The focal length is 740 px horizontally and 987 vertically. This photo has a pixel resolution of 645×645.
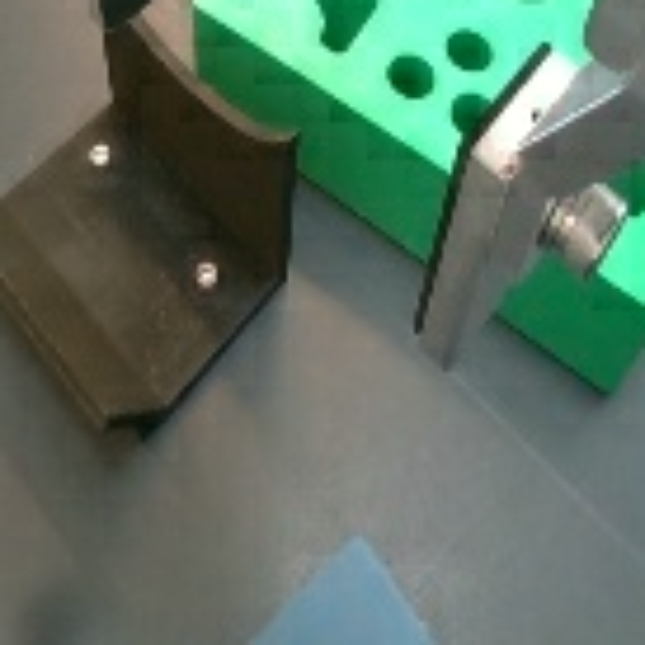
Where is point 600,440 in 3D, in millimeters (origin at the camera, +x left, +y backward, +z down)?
(-117, -329, 37)

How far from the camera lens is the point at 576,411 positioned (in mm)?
333

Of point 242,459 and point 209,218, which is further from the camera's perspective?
point 209,218

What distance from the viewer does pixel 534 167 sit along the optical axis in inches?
4.23

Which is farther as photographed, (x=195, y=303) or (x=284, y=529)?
(x=195, y=303)

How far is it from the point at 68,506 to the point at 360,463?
4.74 inches

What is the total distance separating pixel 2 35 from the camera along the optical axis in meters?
0.391

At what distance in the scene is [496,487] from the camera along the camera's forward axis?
31.5cm

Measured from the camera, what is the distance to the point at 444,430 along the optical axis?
12.71 inches

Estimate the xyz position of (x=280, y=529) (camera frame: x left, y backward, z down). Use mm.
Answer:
(17, -297, 62)

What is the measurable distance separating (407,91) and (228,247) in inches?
4.08

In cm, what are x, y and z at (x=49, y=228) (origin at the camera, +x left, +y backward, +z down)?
(12.9, -33.5, -3.3)

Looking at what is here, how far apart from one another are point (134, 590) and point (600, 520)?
188 millimetres

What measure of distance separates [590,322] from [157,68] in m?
0.203

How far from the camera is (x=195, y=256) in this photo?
0.336 metres

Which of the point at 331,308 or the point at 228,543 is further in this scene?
the point at 331,308

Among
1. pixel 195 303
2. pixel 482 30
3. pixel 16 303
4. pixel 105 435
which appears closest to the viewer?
pixel 16 303

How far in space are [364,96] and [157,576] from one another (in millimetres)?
177

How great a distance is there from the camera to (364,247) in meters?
0.357

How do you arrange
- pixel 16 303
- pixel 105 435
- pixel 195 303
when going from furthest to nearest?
pixel 195 303 → pixel 105 435 → pixel 16 303

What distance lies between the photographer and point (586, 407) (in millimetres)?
335

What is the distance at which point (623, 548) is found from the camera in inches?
12.21
